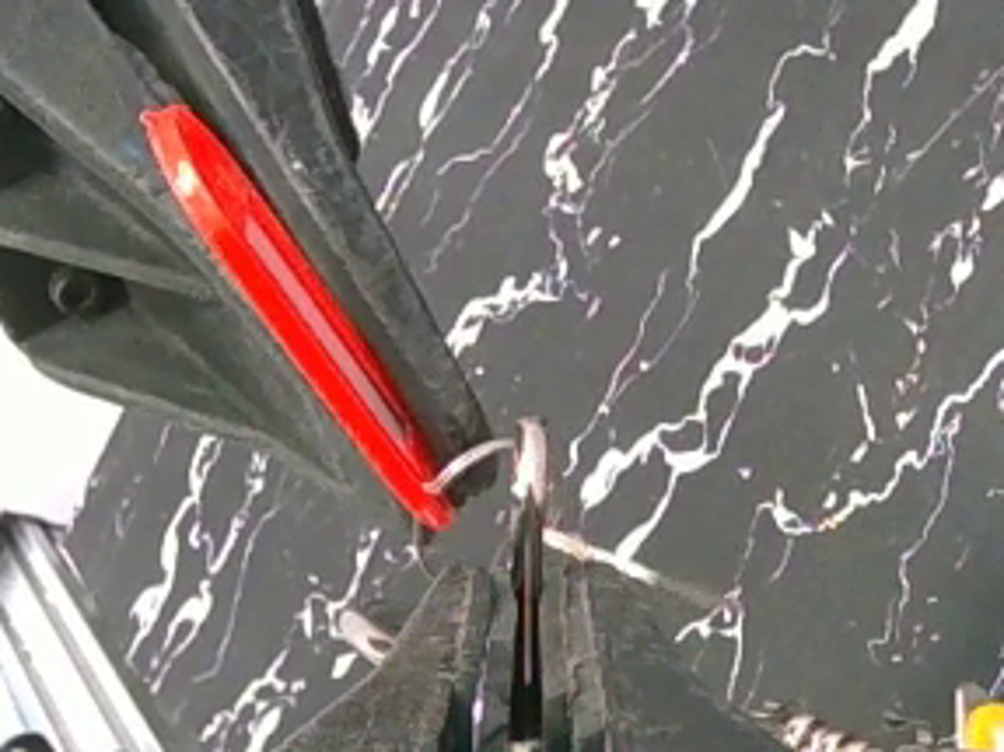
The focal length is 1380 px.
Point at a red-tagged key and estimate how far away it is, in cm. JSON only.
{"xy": [239, 225], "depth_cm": 12.1}
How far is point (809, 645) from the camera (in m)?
0.357
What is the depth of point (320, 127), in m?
0.151
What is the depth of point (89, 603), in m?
0.667
